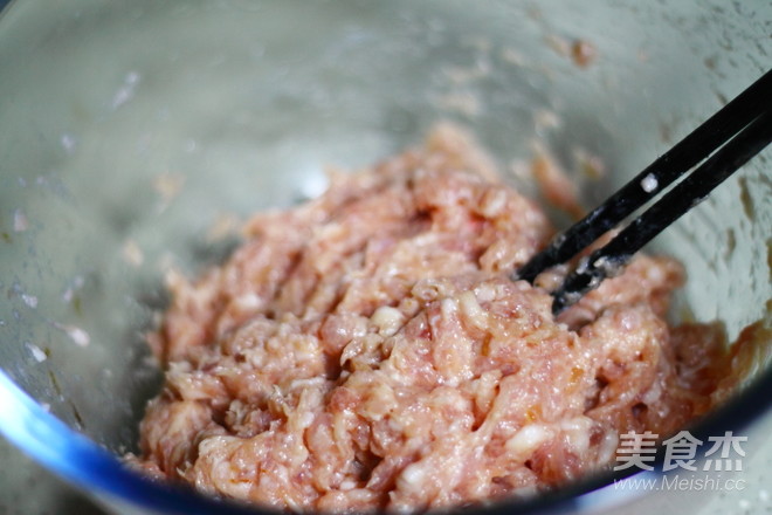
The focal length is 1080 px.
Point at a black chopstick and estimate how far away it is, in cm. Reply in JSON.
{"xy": [664, 213], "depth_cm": 28.2}
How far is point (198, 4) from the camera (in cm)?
37.3
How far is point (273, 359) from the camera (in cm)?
31.4
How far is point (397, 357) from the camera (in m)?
0.290
